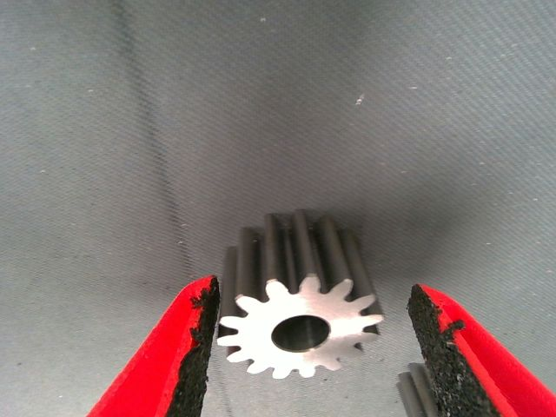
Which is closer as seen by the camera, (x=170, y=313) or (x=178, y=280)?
(x=170, y=313)

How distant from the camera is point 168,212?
8.8 cm

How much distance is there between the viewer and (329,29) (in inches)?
2.60

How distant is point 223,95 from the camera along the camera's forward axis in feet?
0.235

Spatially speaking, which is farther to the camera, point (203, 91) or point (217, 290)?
point (217, 290)

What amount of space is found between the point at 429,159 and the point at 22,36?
0.091 metres

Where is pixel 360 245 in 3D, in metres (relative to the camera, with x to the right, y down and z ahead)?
(0.023, 0.010, 0.100)

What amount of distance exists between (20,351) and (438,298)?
13.7 centimetres

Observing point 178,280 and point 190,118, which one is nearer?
point 190,118

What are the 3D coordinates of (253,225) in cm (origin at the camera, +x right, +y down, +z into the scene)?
(-0.8, 0.4, 9.2)

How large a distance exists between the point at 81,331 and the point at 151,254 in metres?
0.045

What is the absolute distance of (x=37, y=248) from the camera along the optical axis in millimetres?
91

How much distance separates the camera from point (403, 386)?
0.476 ft

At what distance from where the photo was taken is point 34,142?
7.4 centimetres

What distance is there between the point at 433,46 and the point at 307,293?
5.9 centimetres

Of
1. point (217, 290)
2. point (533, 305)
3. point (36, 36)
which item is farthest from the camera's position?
point (533, 305)

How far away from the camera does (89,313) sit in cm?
10.8

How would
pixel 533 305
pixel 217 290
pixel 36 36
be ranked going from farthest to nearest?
pixel 533 305 > pixel 217 290 > pixel 36 36

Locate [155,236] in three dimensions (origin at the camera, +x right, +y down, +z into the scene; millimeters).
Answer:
(-35, 7, 92)

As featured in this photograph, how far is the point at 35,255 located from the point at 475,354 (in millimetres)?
111

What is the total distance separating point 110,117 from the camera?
0.237ft

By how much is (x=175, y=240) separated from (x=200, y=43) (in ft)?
0.167

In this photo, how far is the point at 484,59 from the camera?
0.072m
